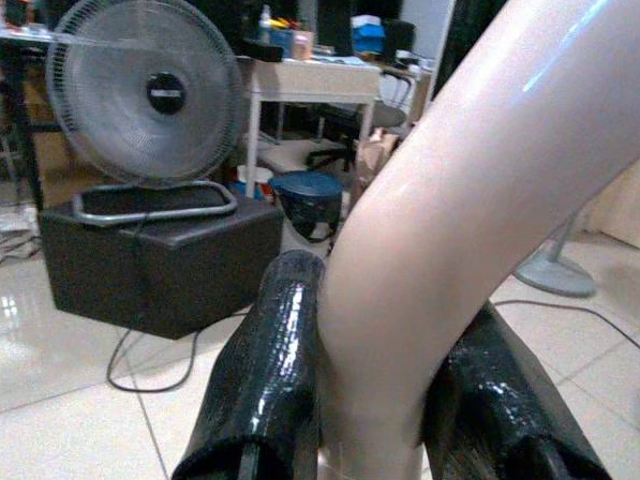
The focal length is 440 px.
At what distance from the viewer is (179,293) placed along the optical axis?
994 millimetres

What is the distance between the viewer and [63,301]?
107.4cm

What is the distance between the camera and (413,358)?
6.1 cm

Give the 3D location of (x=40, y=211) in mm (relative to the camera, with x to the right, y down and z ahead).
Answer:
(-682, -69, 1065)

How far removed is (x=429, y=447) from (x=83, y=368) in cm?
106.6

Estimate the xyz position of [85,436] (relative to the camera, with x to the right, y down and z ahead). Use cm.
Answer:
(-44.8, 37.5, 83.3)

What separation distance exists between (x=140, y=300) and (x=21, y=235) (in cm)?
48.4

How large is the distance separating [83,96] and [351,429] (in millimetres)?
974

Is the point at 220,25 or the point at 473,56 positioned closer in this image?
the point at 473,56

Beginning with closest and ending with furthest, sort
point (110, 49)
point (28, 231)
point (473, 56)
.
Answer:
point (473, 56) → point (110, 49) → point (28, 231)

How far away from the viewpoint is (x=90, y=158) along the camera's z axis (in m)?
0.908

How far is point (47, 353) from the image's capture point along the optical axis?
3.203 ft

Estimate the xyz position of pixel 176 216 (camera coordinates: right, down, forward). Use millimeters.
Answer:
(-333, -54, 1010)

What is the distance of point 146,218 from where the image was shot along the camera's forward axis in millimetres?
978

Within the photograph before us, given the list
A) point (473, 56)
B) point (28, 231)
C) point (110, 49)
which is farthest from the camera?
point (28, 231)

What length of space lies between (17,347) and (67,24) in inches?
27.37

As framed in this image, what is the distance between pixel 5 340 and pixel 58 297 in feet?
0.446

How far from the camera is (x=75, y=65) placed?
83.8cm

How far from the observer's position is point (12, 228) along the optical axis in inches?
47.41

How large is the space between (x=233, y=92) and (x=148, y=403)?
703mm

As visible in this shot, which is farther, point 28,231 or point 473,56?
point 28,231

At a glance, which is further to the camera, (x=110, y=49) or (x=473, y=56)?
(x=110, y=49)

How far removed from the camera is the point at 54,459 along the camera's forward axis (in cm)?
79.3
